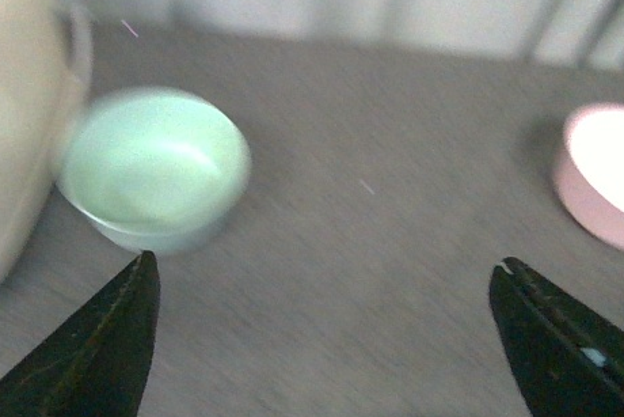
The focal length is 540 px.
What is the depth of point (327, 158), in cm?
47.0
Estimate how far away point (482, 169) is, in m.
0.484
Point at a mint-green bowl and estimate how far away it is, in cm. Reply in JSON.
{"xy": [155, 169], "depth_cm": 41.2}
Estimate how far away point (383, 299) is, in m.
0.375
